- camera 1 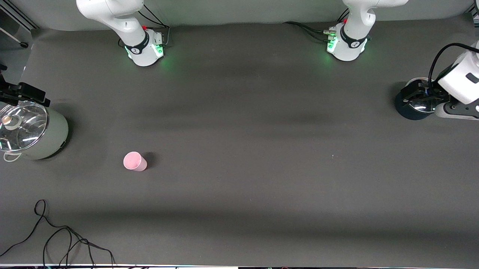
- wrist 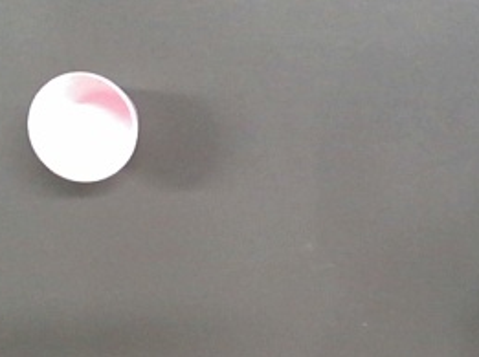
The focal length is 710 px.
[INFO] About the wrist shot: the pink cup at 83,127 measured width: 79 millimeters.
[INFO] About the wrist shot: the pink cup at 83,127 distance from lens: 548 millimeters.
